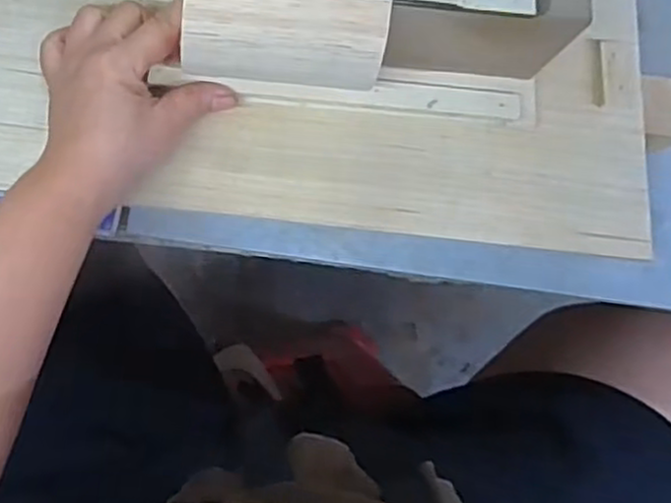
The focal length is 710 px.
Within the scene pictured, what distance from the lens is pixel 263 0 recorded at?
1.074 feet

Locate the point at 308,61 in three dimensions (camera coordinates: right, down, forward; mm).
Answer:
(-14, -95, 347)

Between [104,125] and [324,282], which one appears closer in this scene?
[104,125]

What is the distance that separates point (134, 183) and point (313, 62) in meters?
0.112

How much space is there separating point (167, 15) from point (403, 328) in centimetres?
85.0

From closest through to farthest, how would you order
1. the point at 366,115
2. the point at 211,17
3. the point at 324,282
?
the point at 211,17, the point at 366,115, the point at 324,282

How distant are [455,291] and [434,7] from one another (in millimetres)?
846

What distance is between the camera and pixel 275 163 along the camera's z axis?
0.403 m

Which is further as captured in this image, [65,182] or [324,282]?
[324,282]

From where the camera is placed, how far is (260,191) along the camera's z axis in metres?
0.401

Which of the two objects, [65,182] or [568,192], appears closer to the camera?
[65,182]

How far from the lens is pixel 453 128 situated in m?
0.414

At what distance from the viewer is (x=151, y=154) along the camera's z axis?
363 millimetres

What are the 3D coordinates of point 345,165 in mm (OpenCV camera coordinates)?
(4, -50, 409)

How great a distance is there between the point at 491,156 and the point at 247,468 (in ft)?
0.722

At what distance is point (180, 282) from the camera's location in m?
1.119

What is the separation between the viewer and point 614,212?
0.431m

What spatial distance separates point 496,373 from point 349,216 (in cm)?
26.3

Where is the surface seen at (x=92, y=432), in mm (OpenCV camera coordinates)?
(-157, 114, 461)

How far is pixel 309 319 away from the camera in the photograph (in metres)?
1.077

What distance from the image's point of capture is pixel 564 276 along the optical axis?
44.3cm

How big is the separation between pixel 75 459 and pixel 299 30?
300 millimetres

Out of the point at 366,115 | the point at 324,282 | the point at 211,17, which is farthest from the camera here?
the point at 324,282
